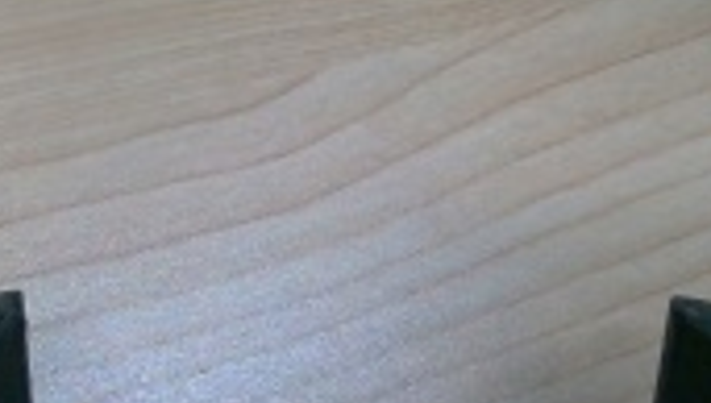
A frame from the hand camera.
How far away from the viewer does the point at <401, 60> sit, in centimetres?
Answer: About 14 cm
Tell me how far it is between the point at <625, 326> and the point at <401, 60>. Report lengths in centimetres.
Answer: About 5 cm
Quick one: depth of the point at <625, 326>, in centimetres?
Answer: About 12 cm
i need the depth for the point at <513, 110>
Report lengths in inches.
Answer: About 5 in
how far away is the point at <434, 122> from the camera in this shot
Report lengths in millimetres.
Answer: About 135 mm
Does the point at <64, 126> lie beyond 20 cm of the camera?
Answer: No
